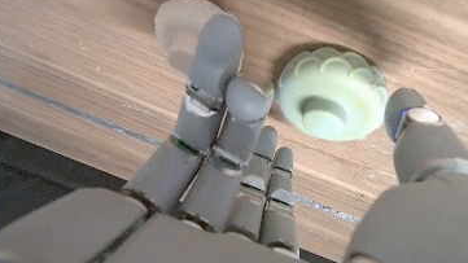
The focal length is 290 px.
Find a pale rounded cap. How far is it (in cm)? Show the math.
Location: (331, 84)
Edges: (322, 137), (340, 51)
Apparent span = √((340 − 322)² + (137 − 51)²) = 88 px
Real span ≈ 4.5 cm
Distance = focal length × real span / apparent span = 290 × 4.5 / 88 = 14.8 cm
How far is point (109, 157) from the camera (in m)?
0.456
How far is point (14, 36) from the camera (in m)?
0.241
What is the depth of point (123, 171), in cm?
50.3
